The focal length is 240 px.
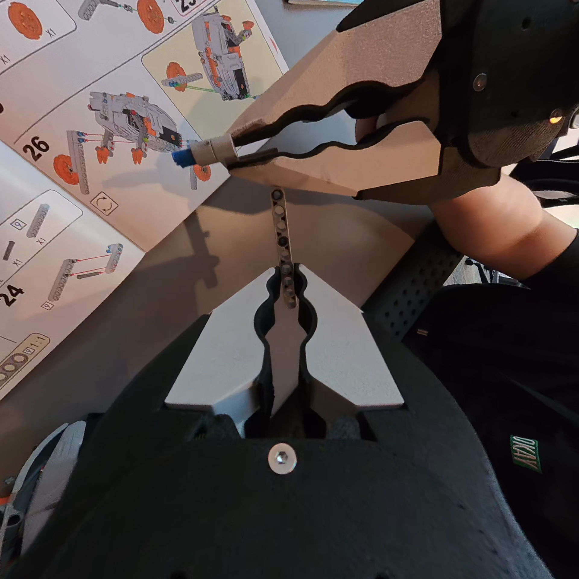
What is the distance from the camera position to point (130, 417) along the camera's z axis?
0.062 metres

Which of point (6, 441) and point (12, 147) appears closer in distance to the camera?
point (12, 147)

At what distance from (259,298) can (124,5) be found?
0.190m

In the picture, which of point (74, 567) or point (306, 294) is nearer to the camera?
point (74, 567)

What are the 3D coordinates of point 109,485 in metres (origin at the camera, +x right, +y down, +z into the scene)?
(-0.037, 0.040, 0.050)

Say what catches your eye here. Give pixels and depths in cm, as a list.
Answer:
- open instruction booklet (94, 125): 14.1 cm

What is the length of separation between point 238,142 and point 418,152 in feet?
0.280

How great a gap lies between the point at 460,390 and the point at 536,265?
0.654 ft

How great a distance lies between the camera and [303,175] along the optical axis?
114 mm

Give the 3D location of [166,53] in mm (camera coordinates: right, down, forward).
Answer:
(-78, -150, 154)

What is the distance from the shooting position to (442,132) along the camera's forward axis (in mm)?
117

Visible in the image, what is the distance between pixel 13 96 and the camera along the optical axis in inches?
4.85

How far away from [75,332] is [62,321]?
0.074 ft

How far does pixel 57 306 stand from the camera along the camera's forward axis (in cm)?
14.7

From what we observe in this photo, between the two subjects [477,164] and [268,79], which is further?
[268,79]

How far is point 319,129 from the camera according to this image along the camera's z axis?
0.747 feet

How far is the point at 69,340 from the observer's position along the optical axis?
0.556 feet

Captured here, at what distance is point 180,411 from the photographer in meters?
0.063
